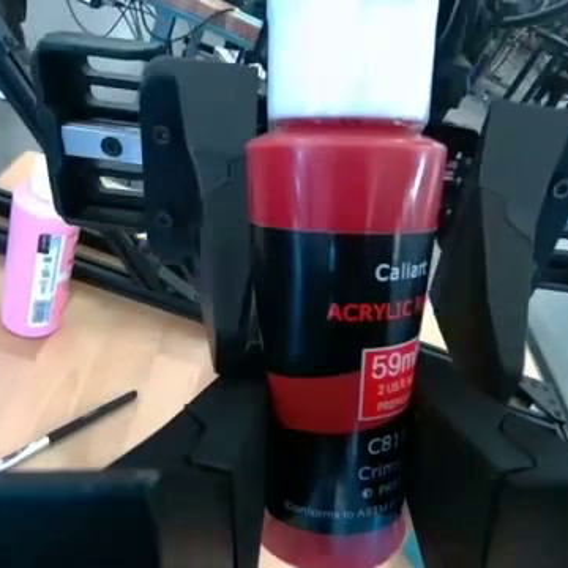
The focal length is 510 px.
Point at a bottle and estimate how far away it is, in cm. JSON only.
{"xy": [343, 164], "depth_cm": 7.2}
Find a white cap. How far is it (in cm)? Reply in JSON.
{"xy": [349, 46], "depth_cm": 7.4}
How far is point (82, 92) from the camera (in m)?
0.14
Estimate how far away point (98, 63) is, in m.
0.14
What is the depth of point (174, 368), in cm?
48.3
